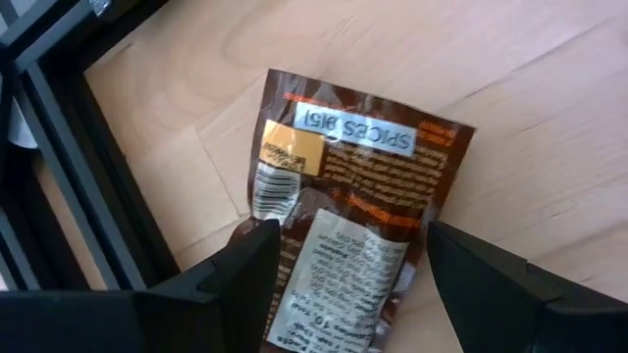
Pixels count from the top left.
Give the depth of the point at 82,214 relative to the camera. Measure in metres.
It's about 0.141 metres away.

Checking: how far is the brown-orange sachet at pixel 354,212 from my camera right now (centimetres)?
It's about 11.5 centimetres away.

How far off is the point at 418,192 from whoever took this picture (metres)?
I'd estimate 0.112 metres.

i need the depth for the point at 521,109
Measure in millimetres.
The point at 521,109 sits about 110 millimetres away.

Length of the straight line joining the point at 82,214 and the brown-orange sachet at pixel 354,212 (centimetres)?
approx 12.1 centimetres

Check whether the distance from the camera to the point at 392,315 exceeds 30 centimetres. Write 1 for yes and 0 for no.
0

